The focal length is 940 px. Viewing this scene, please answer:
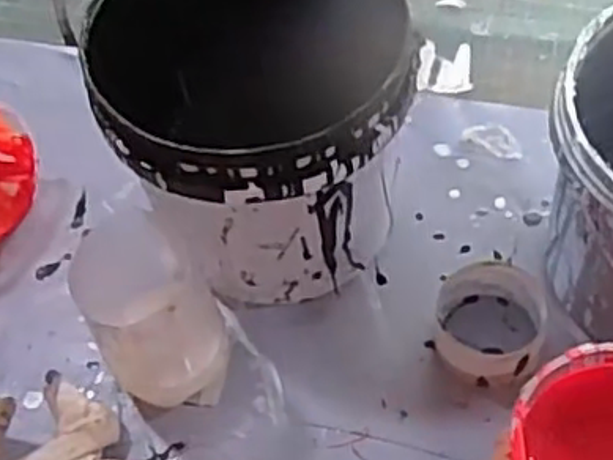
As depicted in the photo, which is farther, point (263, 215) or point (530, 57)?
point (530, 57)

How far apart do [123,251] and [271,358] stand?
0.451 ft

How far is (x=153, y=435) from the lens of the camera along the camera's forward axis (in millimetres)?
684

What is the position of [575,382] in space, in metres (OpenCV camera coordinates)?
(0.139, 0.078, 0.472)

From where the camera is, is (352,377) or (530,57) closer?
(352,377)

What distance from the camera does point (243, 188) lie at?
586 millimetres

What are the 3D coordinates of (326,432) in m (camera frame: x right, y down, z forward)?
(0.015, 0.147, 0.675)

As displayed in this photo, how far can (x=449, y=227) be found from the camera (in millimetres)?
763

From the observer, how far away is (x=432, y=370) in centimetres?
69.3

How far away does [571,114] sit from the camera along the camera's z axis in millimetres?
570

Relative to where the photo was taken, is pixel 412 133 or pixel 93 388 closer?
pixel 93 388

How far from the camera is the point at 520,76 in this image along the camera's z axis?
839 millimetres

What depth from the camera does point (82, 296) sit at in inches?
24.65

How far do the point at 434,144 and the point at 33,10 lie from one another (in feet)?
1.346

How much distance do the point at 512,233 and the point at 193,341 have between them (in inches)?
11.11

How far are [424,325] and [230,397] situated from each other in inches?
6.19

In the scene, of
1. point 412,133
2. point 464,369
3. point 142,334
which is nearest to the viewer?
point 142,334

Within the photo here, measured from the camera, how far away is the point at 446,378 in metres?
0.686

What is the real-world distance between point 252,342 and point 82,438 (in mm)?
142

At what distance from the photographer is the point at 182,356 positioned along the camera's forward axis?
2.054 ft

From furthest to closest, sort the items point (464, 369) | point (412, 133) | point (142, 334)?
point (412, 133)
point (464, 369)
point (142, 334)

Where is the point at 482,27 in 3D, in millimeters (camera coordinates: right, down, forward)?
(165, -188, 878)

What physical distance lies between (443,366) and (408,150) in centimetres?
20.3
